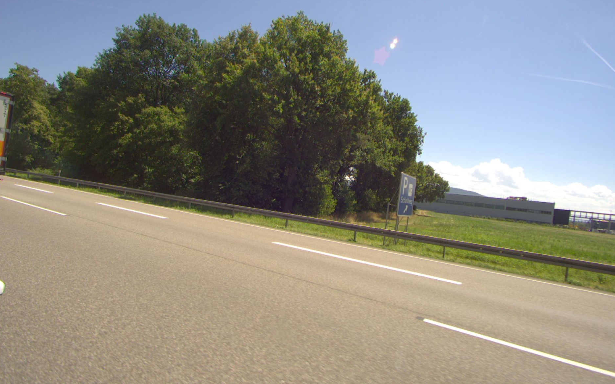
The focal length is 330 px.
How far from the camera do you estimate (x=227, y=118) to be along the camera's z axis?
29313mm

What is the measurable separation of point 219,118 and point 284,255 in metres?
19.0

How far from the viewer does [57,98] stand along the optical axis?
64762 millimetres

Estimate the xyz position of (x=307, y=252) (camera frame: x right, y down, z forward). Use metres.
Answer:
(0.01, 1.78, 9.81)

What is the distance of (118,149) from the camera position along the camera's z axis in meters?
35.5

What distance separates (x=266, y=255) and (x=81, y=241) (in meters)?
4.23

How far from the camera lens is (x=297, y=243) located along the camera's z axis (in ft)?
38.4

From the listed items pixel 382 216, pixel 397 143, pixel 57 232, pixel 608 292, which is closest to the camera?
pixel 57 232

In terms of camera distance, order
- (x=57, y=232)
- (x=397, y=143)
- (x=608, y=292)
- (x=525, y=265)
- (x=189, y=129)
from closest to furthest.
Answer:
1. (x=57, y=232)
2. (x=608, y=292)
3. (x=525, y=265)
4. (x=189, y=129)
5. (x=397, y=143)

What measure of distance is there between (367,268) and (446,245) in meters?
6.09

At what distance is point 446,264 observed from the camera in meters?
11.4

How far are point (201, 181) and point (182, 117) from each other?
5850 mm

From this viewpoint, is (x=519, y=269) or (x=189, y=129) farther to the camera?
(x=189, y=129)

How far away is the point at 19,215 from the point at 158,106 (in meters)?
33.1

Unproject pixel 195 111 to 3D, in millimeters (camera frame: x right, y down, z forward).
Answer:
(-10062, -7002, 29577)

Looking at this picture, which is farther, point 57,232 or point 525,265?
point 525,265

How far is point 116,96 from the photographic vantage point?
3683cm

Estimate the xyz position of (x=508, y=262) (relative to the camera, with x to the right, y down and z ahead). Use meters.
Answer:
(8.44, 2.83, 13.50)

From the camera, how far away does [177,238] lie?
9.35 m

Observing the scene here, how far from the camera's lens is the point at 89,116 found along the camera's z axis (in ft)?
137

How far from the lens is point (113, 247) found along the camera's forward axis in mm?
6995

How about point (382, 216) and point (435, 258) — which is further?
point (382, 216)

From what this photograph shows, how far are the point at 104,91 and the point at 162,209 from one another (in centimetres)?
3637
